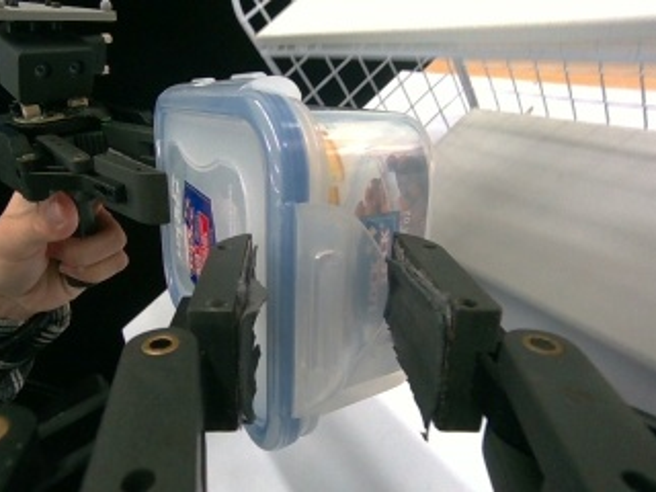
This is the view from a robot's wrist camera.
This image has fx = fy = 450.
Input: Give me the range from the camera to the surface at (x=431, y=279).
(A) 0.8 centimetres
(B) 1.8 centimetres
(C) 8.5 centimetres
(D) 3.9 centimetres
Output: C
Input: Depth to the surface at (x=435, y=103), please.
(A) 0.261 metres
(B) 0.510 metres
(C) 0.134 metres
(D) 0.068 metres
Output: B
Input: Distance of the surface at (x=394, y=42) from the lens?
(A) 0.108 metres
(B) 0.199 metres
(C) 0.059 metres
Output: B
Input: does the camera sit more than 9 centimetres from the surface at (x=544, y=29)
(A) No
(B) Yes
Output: B
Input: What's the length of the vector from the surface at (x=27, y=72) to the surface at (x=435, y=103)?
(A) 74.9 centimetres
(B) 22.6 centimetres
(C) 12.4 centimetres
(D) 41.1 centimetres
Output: D
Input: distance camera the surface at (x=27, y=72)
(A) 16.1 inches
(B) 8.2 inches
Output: B
